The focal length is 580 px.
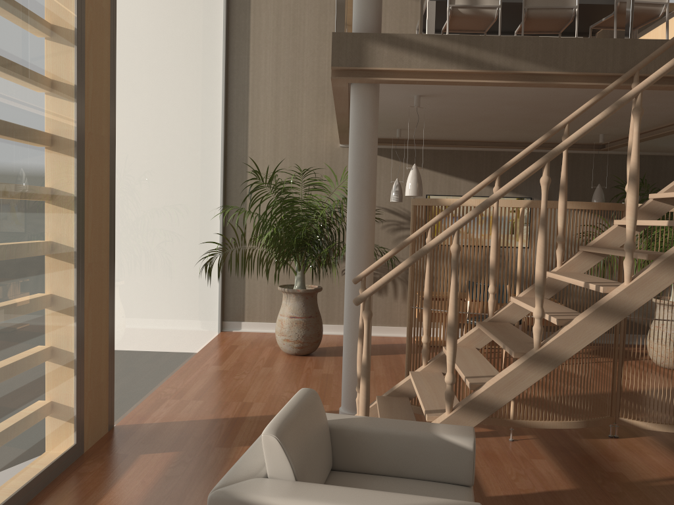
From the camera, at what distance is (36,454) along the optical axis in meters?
3.03

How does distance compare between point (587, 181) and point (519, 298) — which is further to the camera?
point (587, 181)

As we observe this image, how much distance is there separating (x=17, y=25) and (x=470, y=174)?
5544mm

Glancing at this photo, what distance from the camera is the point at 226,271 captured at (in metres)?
7.43

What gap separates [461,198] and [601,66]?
1268mm

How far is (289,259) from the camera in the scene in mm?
6065

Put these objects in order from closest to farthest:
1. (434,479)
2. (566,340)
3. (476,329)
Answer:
(434,479)
(566,340)
(476,329)

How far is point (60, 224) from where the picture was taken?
10.5 feet

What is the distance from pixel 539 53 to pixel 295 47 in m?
4.10

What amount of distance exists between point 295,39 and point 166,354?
421 centimetres

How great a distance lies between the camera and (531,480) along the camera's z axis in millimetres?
3385

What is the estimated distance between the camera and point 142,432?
156 inches

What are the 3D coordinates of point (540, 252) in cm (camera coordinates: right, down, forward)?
(98, 0, 282)

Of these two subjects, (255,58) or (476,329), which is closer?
(476,329)

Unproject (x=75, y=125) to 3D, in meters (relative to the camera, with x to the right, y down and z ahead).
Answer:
(-1.50, -0.73, 3.35)

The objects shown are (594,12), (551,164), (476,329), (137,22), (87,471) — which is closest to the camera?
(87,471)

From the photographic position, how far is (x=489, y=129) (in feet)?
20.5

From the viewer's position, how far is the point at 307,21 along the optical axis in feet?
23.7

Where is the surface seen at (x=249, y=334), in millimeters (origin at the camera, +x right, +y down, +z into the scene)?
(-1097, 1023, 7285)

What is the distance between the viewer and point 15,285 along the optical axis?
2795 millimetres

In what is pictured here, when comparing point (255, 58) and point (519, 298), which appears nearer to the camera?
point (519, 298)

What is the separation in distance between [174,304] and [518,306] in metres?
3.15

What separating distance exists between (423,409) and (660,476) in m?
1.62
